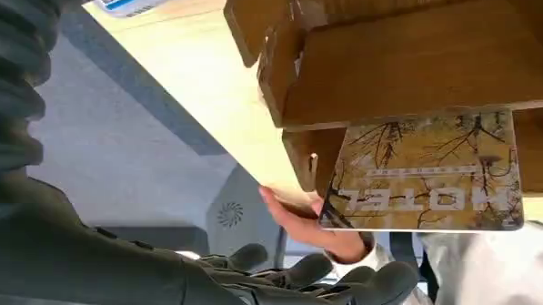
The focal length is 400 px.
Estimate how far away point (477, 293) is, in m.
0.81
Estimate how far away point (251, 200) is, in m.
1.33
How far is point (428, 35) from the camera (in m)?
0.15
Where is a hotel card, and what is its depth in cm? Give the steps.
Pixel: (424, 168)
Edges: (333, 169), (518, 169)
Apparent span = 518 - 333 = 185 px
Physical span ~ 5.4 cm
Distance from the camera = focal length * physical span / apparent span = 400 * 5.4 / 185 = 11.7 cm
